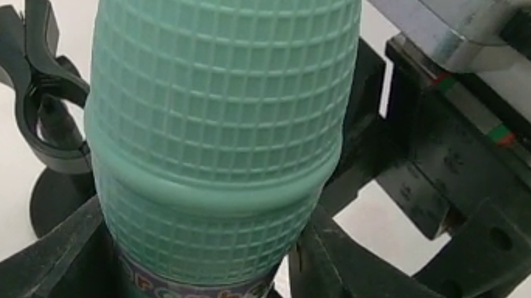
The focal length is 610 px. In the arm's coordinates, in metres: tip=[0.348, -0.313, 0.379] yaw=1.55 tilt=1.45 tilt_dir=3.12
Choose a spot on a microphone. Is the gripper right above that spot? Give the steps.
Microphone: at (225, 30)
Going straight down, the gripper lands at: (206, 206)
Gap right in the image ≈ 0.005 m
Gap up in the image ≈ -0.010 m (measured in the arm's xy plane; from this camera angle, the point appears above the landing spot)
Image right, in the arm's axes = (cos(yaw), sin(yaw)) = (cos(1.55), sin(1.55)) = (0.021, 1.000)
Image up, in the arm's axes = (-sin(yaw), cos(yaw)) = (-1.000, 0.021)
Move = gap right × image right + gap up × image up = 0.005 × (0.021, 1.000) + (-0.010) × (-1.000, 0.021) = (0.010, 0.005) m
Goal = tip + move = (0.348, -0.313) + (0.010, 0.005) = (0.358, -0.308) m
Distance to move = √(0.010² + 0.005²) = 0.011 m
Lined up (within 0.02 m)? 0.011 < 0.02, so yes
